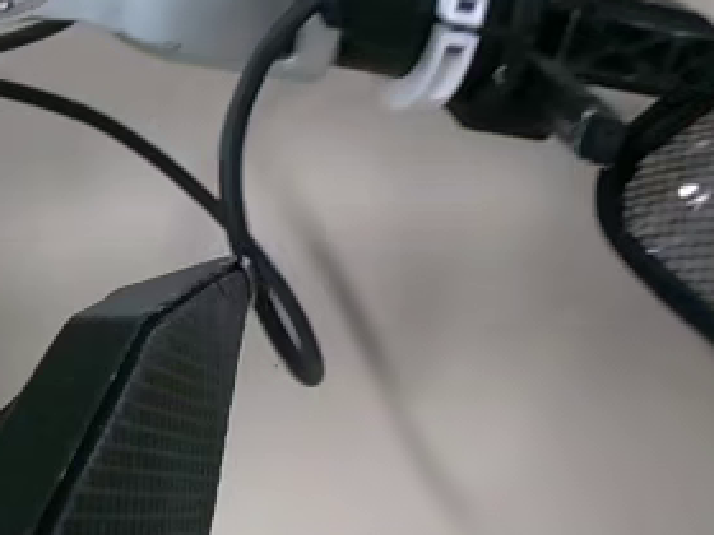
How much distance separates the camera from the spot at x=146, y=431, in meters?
0.078 meters
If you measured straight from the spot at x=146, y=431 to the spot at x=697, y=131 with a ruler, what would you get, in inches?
10.1 inches
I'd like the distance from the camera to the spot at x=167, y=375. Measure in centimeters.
8.3 centimeters
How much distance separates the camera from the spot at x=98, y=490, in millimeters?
70 millimeters
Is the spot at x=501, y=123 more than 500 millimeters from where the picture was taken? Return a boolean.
false
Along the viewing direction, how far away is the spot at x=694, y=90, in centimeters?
28.9 centimeters
